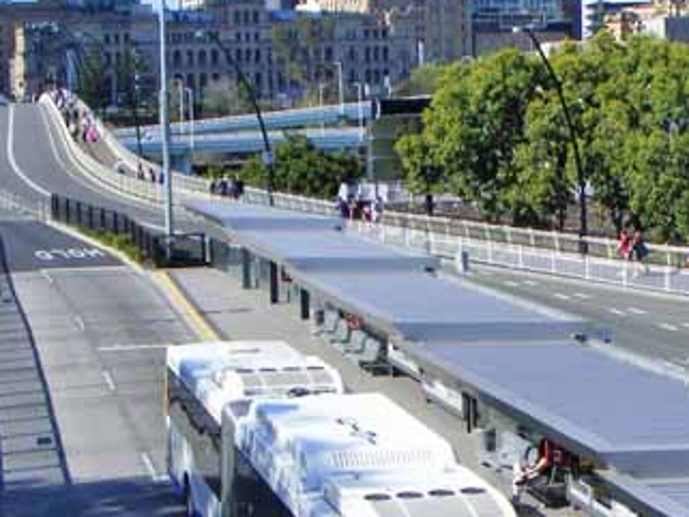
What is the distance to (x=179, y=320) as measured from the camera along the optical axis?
5235cm

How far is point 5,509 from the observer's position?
30841mm

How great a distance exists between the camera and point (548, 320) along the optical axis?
113 feet

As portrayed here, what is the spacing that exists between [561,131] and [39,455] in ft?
145

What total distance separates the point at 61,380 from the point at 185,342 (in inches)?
211

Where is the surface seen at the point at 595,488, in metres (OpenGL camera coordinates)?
(3.27, -2.99, -25.29)

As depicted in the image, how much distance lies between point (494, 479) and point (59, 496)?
7.16 metres

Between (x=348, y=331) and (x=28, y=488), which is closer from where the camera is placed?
(x=28, y=488)

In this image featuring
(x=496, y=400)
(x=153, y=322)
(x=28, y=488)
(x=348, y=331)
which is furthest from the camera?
(x=153, y=322)

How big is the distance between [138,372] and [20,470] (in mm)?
10557

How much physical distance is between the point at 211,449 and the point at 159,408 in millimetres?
12819

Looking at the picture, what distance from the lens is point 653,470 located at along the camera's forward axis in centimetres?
2153

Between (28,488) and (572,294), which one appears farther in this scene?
(572,294)

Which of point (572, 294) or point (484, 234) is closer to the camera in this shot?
point (572, 294)

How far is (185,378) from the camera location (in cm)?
2980

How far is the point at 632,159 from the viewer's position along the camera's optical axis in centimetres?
6676

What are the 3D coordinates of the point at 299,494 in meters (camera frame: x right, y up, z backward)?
(-0.47, -2.48, -20.56)

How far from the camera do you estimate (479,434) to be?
102ft

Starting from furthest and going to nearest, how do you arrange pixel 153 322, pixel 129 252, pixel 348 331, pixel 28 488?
pixel 129 252 → pixel 153 322 → pixel 348 331 → pixel 28 488

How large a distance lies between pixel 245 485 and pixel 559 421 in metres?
3.94

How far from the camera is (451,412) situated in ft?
120

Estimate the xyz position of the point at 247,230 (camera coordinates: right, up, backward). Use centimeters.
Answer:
(-266, 77, -5432)

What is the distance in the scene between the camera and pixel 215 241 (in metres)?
66.2
